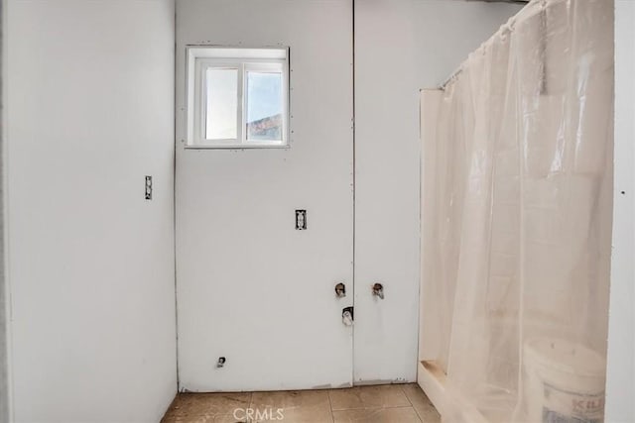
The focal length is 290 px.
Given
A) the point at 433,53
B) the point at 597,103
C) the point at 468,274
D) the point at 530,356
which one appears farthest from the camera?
the point at 433,53

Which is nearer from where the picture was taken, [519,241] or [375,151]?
[519,241]

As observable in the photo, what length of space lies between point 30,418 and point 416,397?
1588mm

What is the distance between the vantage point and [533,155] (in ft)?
3.10

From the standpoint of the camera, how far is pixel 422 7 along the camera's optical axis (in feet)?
5.42

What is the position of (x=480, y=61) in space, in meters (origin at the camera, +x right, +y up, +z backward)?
(0.68, 0.63, -1.20)

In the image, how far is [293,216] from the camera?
1615 mm

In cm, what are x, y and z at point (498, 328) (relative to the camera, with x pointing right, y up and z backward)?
(70, -46, -112)

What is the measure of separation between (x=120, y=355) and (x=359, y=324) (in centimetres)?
114

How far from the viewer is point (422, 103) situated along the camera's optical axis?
1.65 meters

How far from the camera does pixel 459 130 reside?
1434mm

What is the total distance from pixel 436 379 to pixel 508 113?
1.33 metres

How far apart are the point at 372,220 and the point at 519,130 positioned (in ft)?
2.72

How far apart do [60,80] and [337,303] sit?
57.9 inches

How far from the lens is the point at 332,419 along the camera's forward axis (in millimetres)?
1408

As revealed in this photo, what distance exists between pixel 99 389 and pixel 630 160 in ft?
5.07

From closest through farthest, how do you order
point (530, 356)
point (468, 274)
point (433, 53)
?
point (530, 356)
point (468, 274)
point (433, 53)

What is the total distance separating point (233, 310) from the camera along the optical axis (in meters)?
1.61

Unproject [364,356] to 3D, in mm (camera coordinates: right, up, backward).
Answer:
(271, -832, -1650)

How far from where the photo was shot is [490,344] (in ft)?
3.71

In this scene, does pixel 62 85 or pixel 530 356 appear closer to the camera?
pixel 62 85

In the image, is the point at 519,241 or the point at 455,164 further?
the point at 455,164

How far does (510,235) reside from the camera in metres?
1.08
